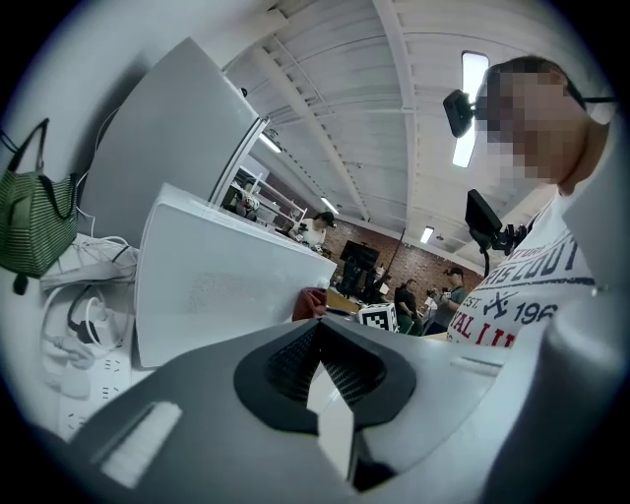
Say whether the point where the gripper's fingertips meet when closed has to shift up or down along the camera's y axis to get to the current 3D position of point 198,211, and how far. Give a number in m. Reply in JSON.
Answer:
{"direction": "up", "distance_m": 0.099}

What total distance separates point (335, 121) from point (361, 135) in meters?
0.475

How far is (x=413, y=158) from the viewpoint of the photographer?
168.3 centimetres

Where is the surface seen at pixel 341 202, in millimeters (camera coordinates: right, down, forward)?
(768, -1435, 4410)

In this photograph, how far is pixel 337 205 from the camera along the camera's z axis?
4.453 m

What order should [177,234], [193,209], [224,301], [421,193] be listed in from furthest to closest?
[421,193]
[224,301]
[193,209]
[177,234]

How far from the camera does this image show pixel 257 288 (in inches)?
9.71

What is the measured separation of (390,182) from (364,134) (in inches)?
50.33

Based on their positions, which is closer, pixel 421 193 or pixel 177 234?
pixel 177 234

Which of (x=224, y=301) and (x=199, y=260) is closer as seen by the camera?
(x=199, y=260)

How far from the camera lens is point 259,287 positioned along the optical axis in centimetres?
25.0

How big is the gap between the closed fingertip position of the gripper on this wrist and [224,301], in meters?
0.177

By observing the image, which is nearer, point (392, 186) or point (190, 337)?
point (190, 337)

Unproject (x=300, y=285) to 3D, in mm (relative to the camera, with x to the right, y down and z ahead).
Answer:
(-38, 91, 357)

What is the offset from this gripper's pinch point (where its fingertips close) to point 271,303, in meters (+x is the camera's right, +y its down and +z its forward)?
(-0.101, 0.061, 0.182)

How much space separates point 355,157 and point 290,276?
305.1cm

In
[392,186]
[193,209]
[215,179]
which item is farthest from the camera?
[392,186]

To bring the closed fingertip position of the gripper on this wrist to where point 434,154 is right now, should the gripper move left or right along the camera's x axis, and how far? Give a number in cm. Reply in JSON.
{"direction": "right", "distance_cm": 166.9}

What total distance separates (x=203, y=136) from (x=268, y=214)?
4.254 metres

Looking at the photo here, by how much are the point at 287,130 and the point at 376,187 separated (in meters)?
2.356

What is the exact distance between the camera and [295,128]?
94.34 inches

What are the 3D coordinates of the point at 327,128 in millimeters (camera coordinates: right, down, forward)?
(193, -2070, 2135)

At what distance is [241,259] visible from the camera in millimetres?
200

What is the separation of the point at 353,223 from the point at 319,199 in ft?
4.468

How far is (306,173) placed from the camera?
13.734 ft

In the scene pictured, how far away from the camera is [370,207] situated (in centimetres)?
444.7

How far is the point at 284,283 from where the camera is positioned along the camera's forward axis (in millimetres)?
304
